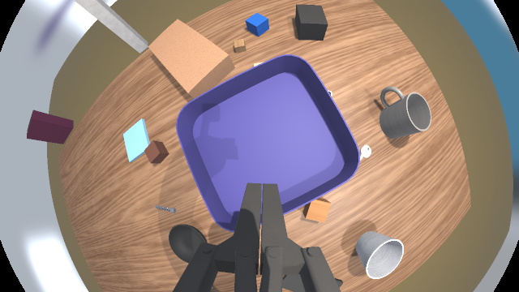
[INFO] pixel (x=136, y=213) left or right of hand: left
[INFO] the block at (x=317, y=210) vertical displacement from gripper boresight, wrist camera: down: 134 millimeters
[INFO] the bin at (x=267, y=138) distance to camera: 333 millimeters
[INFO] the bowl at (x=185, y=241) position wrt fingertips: left: 178 millimeters, then down: 253 millimeters, then forward: 139 millimeters
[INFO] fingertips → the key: 293 millimeters
